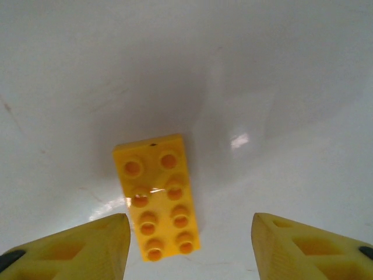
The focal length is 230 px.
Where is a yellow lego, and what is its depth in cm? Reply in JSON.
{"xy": [157, 195], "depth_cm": 10.7}
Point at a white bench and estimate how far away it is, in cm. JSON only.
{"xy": [280, 87], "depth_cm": 11.0}
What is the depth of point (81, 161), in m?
0.108
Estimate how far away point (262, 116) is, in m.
0.113
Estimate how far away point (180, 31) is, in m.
0.096
